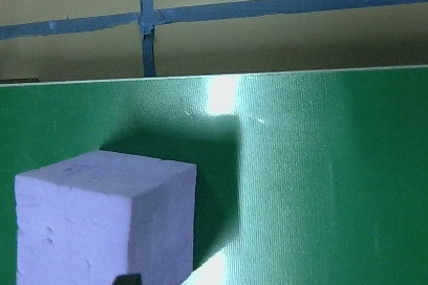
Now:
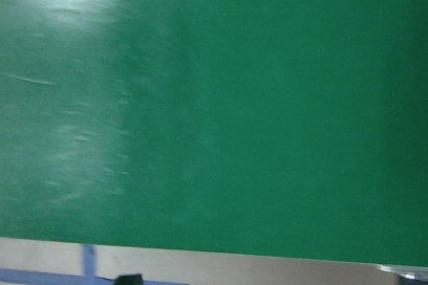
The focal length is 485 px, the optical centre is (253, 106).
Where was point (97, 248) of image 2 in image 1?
out of view
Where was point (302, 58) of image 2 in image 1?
out of view
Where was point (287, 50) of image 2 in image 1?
out of view
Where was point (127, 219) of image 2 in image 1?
out of view
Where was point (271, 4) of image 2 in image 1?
out of view
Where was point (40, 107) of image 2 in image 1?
out of view
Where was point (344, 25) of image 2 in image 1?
out of view
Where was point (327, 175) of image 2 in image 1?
out of view
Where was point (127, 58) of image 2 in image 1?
out of view
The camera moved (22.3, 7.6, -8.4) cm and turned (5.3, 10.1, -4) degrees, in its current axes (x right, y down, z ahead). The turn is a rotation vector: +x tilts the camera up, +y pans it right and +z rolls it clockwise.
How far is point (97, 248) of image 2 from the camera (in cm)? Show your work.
Match in image 1: out of view, so can't triangulate
Depth by eye ≈ 36.0 cm
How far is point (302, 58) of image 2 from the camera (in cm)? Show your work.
Match in image 1: out of view, so can't triangulate
Depth by eye ≈ 26.3 cm
